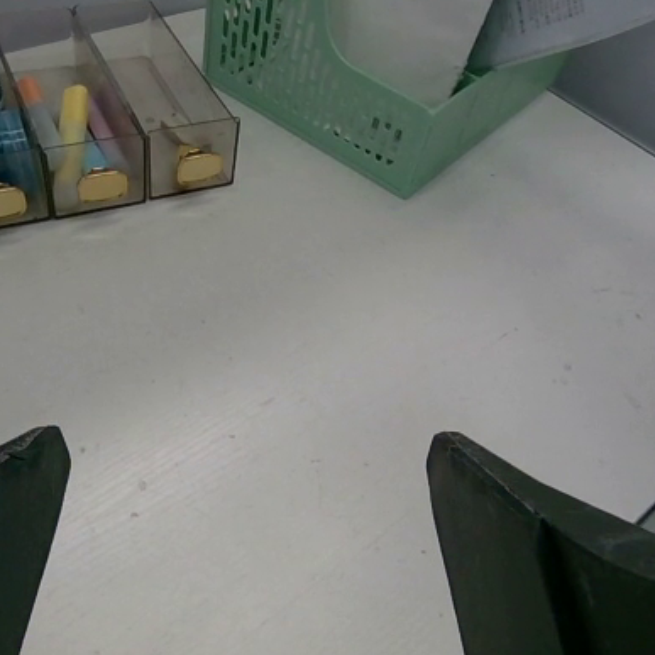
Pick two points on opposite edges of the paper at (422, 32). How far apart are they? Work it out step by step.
Actual size: about 12.8 cm
Opposite edges: (332, 32), (478, 32)
Size in pixels = 478 - 332 = 146 px
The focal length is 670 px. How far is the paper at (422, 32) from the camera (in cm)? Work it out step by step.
Depth = focal length * actual size / size in pixels = 670 * 12.8 / 146 = 58.7 cm
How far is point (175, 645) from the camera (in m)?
0.354
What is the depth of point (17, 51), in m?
0.656
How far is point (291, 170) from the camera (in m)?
0.612
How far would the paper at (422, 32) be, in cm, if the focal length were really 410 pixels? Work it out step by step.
Depth = focal length * actual size / size in pixels = 410 * 12.8 / 146 = 35.9 cm
